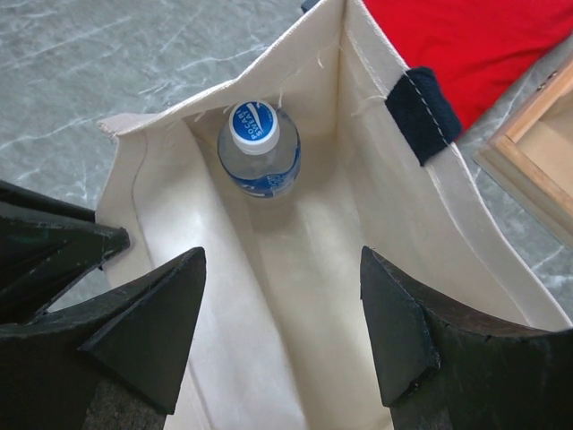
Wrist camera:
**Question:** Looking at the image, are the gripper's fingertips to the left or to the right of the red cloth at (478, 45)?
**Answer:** left

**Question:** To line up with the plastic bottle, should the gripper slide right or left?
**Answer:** left

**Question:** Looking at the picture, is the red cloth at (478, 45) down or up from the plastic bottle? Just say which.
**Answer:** up

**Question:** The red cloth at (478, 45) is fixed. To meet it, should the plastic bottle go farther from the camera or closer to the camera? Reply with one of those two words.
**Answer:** farther

